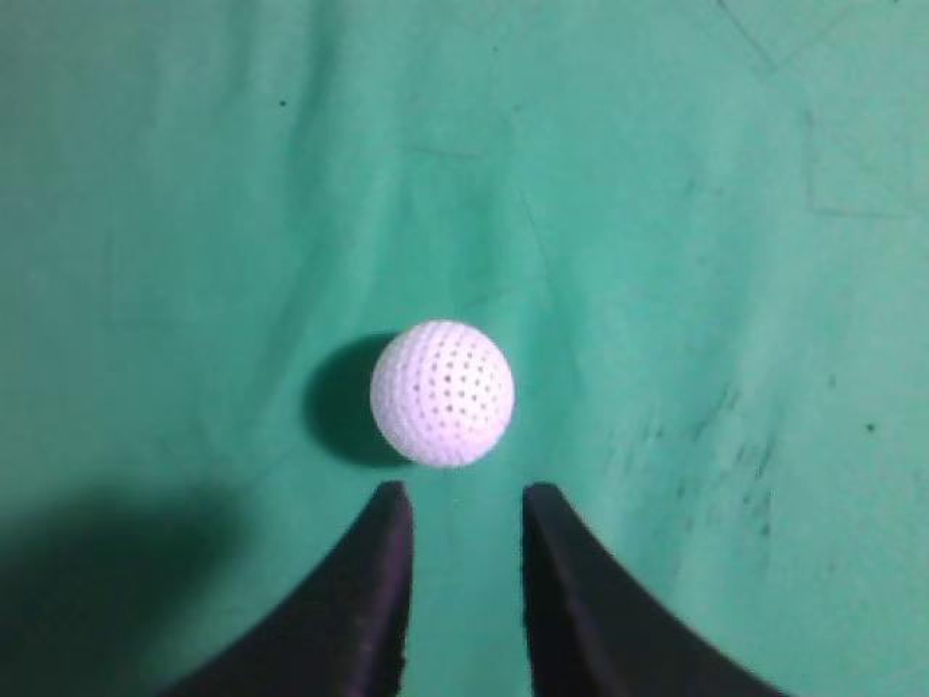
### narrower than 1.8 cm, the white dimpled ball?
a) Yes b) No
b) No

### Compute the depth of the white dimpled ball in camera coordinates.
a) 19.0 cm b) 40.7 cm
a) 19.0 cm

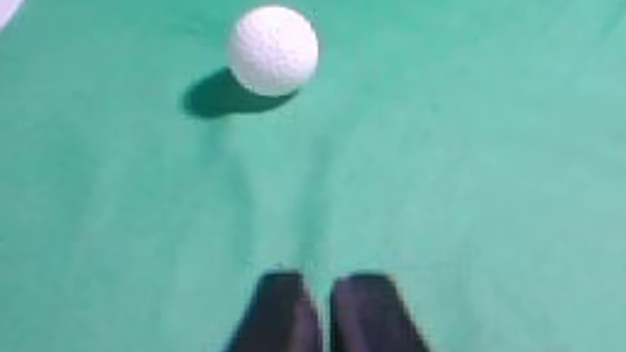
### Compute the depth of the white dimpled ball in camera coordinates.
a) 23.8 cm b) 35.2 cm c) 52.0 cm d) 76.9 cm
c) 52.0 cm

